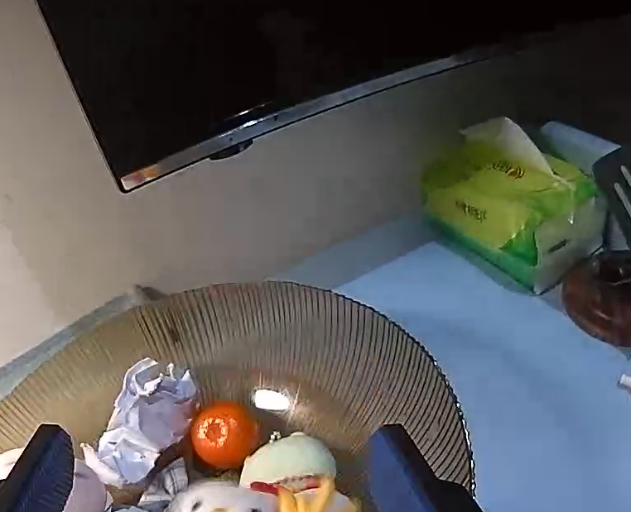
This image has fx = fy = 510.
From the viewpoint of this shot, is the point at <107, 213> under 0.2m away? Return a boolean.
False
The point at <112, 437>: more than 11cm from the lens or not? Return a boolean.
True
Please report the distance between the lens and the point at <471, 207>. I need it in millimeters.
Approx. 381mm.
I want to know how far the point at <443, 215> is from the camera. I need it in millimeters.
Approx. 417mm.
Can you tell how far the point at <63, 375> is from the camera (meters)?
Approx. 0.28m.
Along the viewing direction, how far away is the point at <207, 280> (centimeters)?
Approx. 41cm.
